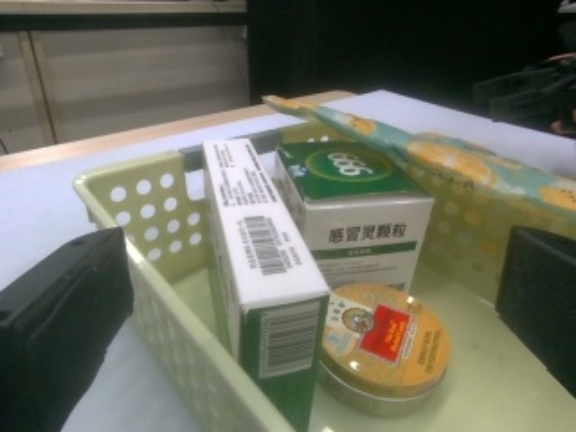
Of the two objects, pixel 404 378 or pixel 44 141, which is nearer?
pixel 404 378

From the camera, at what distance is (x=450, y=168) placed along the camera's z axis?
21.5cm

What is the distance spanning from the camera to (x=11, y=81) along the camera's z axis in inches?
48.62

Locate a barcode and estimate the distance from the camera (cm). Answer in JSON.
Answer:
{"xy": [267, 261], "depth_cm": 13.3}

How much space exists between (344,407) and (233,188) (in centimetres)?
12.0

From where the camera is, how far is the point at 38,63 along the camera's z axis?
1.27m

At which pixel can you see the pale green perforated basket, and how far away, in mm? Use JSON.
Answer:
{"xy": [137, 191], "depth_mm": 225}

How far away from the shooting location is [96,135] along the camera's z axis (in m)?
1.51

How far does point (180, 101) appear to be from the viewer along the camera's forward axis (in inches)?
67.07

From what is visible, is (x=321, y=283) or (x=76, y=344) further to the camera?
(x=321, y=283)

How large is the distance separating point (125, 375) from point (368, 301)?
139 mm

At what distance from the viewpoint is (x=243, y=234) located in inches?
5.80

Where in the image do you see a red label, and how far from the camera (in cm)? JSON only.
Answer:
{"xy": [380, 348], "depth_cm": 19.5}

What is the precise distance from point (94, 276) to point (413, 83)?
1109 mm

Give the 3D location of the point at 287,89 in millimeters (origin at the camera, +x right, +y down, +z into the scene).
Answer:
(-5, -516, 1588)

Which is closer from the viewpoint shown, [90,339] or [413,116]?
[90,339]

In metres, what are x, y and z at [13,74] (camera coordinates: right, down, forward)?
(-0.892, -0.459, 1.231)

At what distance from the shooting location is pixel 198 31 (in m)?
1.62

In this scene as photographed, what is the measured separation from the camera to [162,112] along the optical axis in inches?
65.49

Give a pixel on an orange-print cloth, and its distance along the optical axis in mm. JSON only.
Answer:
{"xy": [477, 175], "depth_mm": 207}

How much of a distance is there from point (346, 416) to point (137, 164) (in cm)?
17.3
